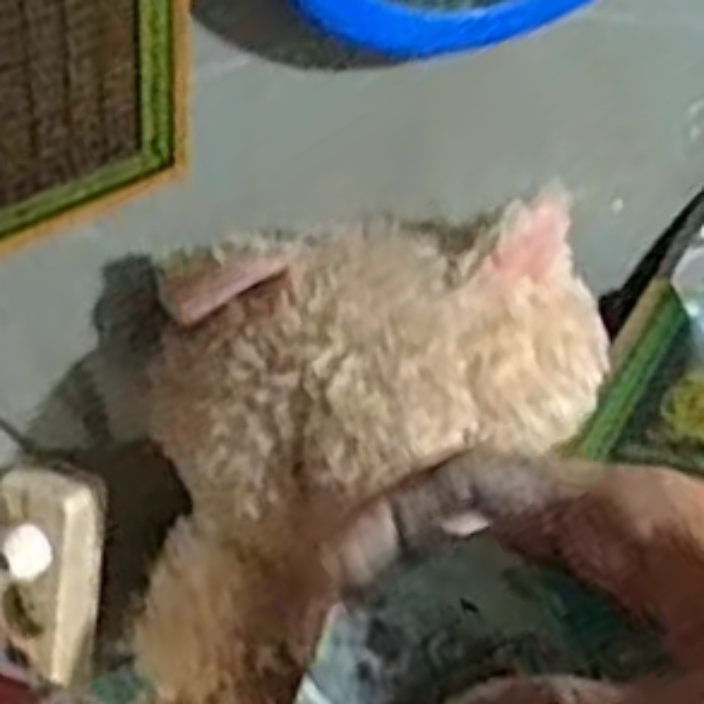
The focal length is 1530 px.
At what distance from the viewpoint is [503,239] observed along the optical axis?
2.802 feet

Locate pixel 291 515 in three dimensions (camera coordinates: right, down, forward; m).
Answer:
(-0.034, 0.090, 0.867)

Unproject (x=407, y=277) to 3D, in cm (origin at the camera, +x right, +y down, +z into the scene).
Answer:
(3.0, -4.1, 84.4)

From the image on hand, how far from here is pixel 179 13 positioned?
757mm

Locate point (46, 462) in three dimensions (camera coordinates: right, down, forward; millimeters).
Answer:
(-186, 67, 939)

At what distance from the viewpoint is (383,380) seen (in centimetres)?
83.7

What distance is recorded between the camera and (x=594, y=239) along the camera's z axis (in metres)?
1.107

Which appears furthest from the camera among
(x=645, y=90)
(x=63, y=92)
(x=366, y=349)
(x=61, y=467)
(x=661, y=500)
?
(x=645, y=90)

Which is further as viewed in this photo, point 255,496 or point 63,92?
point 255,496

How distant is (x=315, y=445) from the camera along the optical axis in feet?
2.801

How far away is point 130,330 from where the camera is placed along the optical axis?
88.9 centimetres

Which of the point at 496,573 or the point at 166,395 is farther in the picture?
the point at 166,395

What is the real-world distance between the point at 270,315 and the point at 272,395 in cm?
4.4

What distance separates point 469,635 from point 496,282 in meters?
0.502

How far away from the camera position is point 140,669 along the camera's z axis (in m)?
1.047

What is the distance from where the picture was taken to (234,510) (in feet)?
2.950

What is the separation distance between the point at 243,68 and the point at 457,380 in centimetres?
20.7

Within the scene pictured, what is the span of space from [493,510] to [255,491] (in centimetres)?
52.8

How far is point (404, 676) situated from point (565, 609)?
41mm

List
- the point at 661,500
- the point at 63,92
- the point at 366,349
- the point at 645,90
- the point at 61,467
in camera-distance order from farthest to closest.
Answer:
1. the point at 645,90
2. the point at 61,467
3. the point at 366,349
4. the point at 63,92
5. the point at 661,500

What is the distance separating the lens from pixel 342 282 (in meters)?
0.845

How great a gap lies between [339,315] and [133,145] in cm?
14.6
